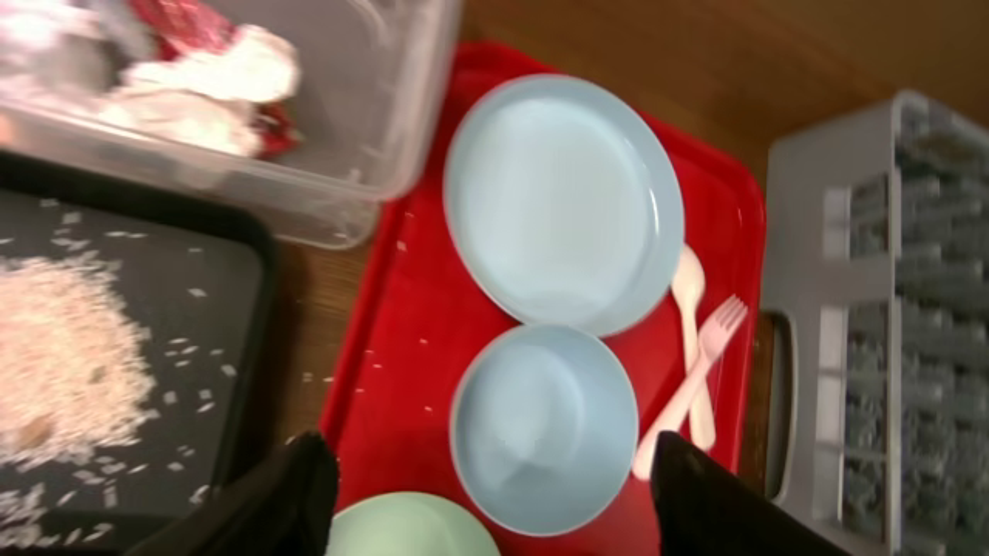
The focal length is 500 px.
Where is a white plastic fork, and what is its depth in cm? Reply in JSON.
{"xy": [727, 318], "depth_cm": 39.0}
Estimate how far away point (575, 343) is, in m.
0.32
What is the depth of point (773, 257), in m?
0.42
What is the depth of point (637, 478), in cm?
35.3
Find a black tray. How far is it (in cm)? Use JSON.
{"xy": [207, 249], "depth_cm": 27.6}
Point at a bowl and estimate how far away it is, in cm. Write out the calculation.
Position in the image: (544, 414)
Opposite edges: (450, 430), (637, 430)
Apparent span = 637 - 450 = 187 px
True span ≈ 11.5 cm
Depth = focal length × true span / apparent span = 500 × 11.5 / 187 = 30.7 cm
